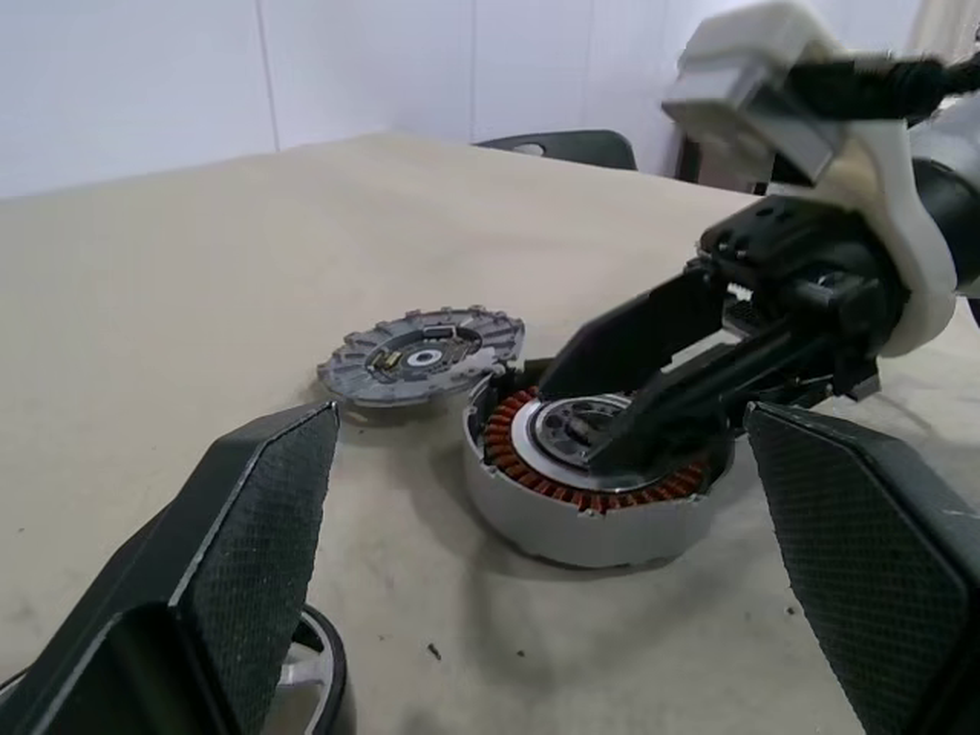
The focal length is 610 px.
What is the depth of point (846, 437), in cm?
7.8
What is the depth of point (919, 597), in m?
0.062
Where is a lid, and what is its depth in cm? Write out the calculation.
Position in the image: (417, 359)
Opposite edges: (325, 385), (522, 324)
Apparent size = √((522 - 325)² + (385 - 324)²) = 206 px
Physical size ≈ 9.0 cm
Distance = focal length · physical size / apparent size = 610 · 9.0 / 206 = 26.7 cm
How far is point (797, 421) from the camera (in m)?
0.089
